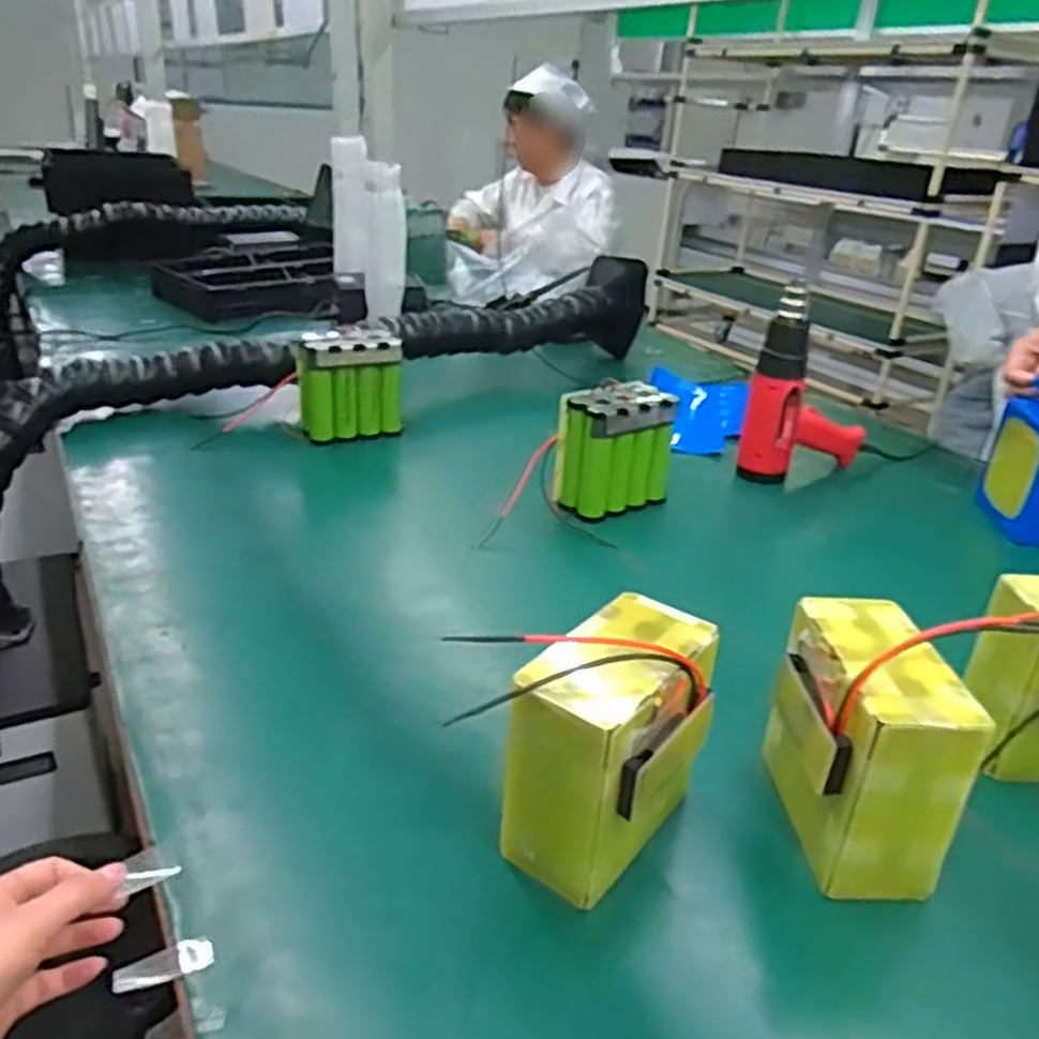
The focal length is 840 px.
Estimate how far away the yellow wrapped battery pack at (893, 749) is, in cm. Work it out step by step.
Edges: (877, 598), (877, 900)
True span ≈ 20.6 cm
Span in pixels = 900 - 598 = 302 px
Distance from the camera = focal length · true span / span in pixels = 840 · 20.6 / 302 = 57.3 cm
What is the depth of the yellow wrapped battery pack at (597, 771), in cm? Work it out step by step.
Edges: (589, 617), (589, 910)
True span ≈ 19.6 cm
Span in pixels = 910 - 617 = 293 px
Distance from the camera = focal length · true span / span in pixels = 840 · 19.6 / 293 = 56.2 cm
